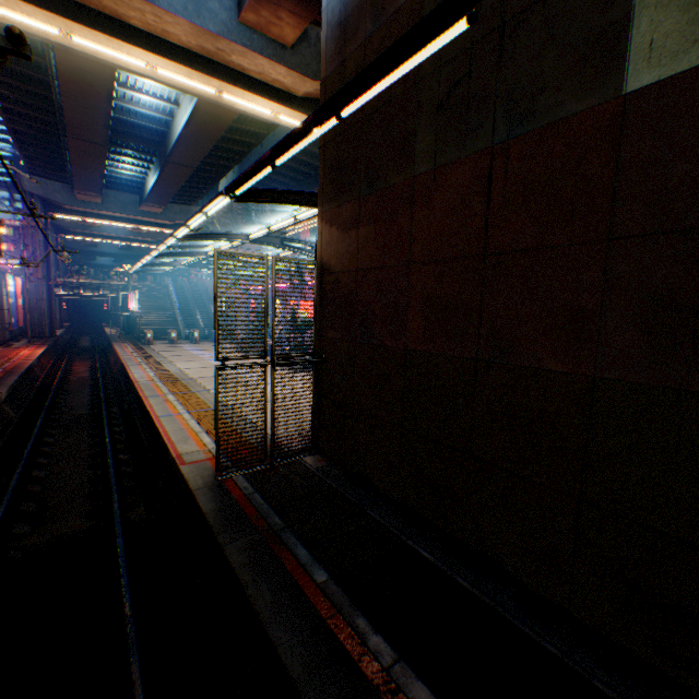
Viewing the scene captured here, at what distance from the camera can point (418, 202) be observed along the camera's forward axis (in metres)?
6.00

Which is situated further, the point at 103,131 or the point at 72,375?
the point at 72,375

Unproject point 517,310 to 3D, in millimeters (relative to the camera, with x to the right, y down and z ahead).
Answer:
(2249, -520, 4688)

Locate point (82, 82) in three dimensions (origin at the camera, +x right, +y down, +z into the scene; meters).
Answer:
(-12.49, -12.49, 16.34)

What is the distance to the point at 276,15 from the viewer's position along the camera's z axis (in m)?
12.3

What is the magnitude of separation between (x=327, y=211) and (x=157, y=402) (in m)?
9.93

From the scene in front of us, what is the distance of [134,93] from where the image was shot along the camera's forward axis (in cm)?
1912

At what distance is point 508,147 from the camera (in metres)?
4.70

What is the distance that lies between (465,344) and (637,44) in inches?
146

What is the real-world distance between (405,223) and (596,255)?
3.17 meters

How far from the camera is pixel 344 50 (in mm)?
7516

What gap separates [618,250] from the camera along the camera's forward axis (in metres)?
3.76

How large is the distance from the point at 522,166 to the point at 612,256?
1.67 meters

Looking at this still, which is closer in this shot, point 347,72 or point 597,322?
point 597,322

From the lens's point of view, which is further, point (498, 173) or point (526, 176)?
point (498, 173)

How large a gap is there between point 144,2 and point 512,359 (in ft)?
50.1

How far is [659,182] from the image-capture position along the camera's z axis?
3.48 metres

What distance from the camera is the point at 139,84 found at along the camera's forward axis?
746 inches

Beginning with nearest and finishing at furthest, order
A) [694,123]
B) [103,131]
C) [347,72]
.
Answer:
[694,123] < [347,72] < [103,131]

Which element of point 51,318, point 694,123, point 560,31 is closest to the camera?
point 694,123

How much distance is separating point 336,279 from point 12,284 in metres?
33.6

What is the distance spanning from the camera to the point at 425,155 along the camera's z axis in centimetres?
585

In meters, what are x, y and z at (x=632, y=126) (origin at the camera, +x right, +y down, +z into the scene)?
(2.94, -2.32, 3.62)
